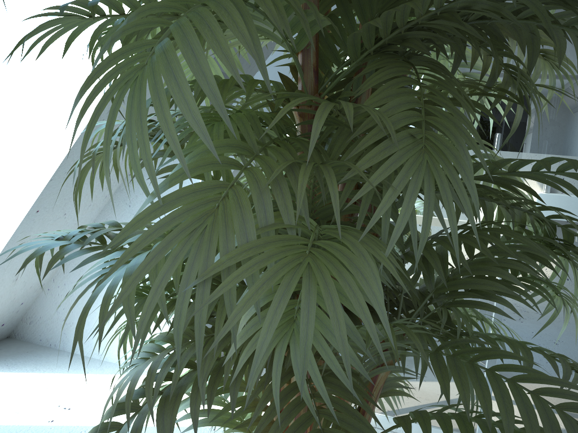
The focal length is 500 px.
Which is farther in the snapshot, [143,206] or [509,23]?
[509,23]

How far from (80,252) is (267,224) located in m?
0.39

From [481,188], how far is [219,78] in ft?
1.23

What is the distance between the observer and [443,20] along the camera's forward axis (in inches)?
22.3

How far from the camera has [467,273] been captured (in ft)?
2.18

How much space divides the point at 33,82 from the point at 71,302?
1.07m

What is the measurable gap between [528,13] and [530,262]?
317mm

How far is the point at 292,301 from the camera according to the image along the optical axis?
51 centimetres

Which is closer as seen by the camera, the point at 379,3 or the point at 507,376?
the point at 379,3

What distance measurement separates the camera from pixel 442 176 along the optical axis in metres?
0.42

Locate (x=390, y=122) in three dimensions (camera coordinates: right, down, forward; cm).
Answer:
(9, -8, 42)

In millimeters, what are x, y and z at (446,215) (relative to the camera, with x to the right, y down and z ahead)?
(568, -3, 1810)

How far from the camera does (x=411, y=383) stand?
1904 millimetres

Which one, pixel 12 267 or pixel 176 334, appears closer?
pixel 176 334

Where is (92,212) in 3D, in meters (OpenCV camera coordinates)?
(-0.87, -0.02, 2.22)

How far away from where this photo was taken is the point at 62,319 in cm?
240

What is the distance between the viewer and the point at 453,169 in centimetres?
43

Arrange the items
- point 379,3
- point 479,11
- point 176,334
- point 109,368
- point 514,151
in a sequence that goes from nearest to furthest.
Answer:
point 176,334 < point 479,11 < point 379,3 < point 514,151 < point 109,368

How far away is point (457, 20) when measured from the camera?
1.80 ft

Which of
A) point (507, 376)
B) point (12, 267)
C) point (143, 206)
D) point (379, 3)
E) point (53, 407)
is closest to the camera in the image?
point (143, 206)

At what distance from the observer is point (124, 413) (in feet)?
2.00

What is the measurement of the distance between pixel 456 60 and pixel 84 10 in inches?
19.5

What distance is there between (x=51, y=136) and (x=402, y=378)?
1.58 meters
